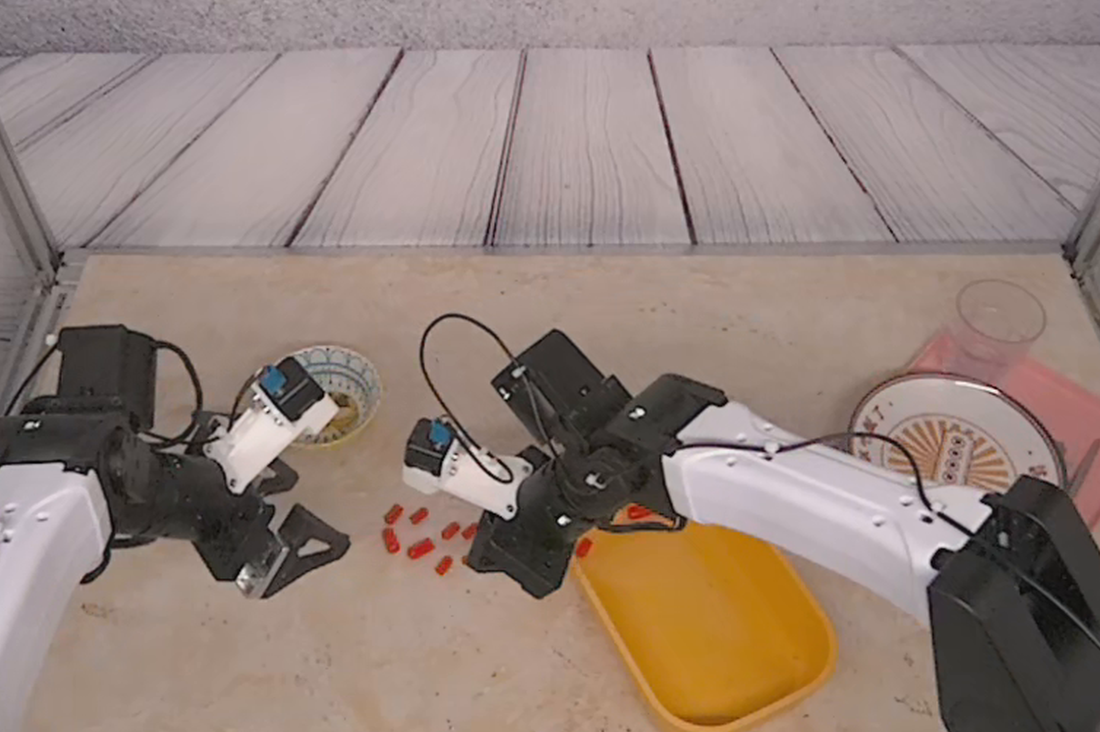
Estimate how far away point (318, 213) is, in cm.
123.7
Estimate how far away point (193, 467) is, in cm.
73.0
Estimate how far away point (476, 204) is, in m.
1.23
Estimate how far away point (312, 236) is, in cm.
126.5
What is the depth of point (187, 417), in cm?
73.7
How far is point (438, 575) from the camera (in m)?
0.98
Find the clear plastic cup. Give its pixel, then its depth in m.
(1001, 324), 1.103 m
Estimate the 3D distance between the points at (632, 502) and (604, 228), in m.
0.62
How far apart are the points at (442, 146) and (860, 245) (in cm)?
49.6
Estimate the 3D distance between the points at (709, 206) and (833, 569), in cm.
69.4
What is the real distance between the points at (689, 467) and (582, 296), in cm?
58.0
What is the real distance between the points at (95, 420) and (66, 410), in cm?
6.6
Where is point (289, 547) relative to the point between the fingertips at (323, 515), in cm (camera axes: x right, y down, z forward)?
-0.6, 0.5, -9.7
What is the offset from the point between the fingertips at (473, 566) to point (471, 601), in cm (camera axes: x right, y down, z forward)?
-0.4, 4.9, 8.7
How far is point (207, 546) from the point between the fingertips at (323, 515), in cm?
10.3
